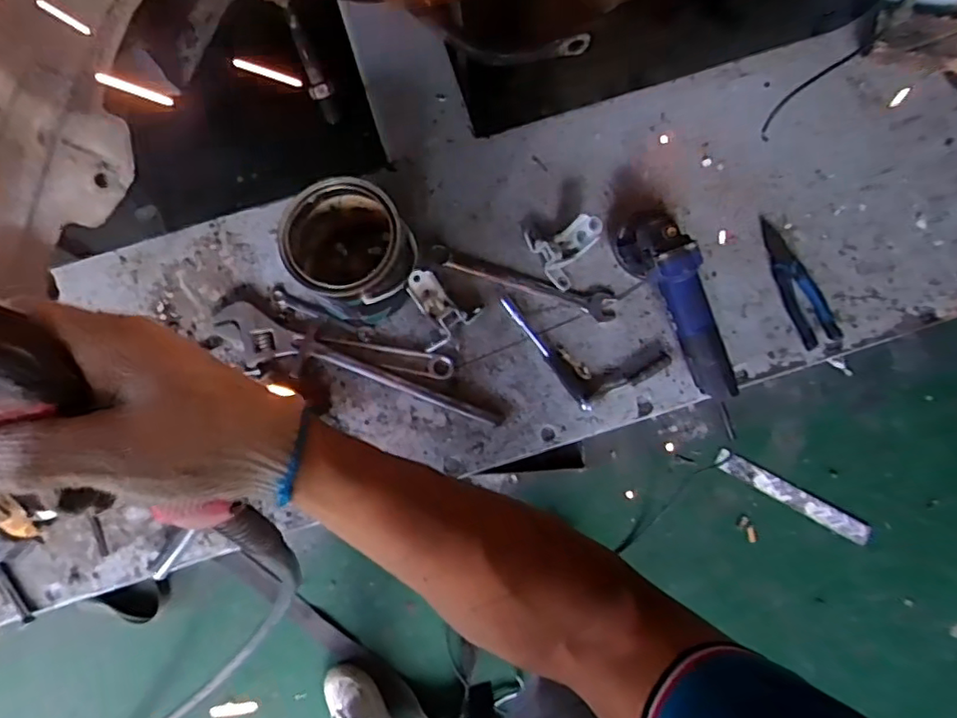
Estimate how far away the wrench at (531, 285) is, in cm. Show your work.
Opposite edges: (430, 246), (613, 310)
Real size across the view ~ 29.4 cm
Size in pixels = sqrt((613 - 430)**2 + (310 - 246)**2) = 194 px
Focal length ~ 600 px
Distance = focal length * real size / size in pixels = 600 * 29.4 / 194 = 90.9 cm
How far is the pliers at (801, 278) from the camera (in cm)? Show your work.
Opposite edges: (768, 220), (827, 338)
Real size across the view ~ 19.4 cm
Size in pixels = sqrt((827 - 768)**2 + (338 - 220)**2) = 132 px
Distance = focal length * real size / size in pixels = 600 * 19.4 / 132 = 88.2 cm
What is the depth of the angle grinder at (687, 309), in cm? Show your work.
Opposite edges: (628, 219), (739, 391)
Real size across the view ~ 29.0 cm
Size in pixels = sqrt((739 - 628)**2 + (391 - 219)**2) = 205 px
Distance = focal length * real size / size in pixels = 600 * 29.0 / 205 = 84.9 cm
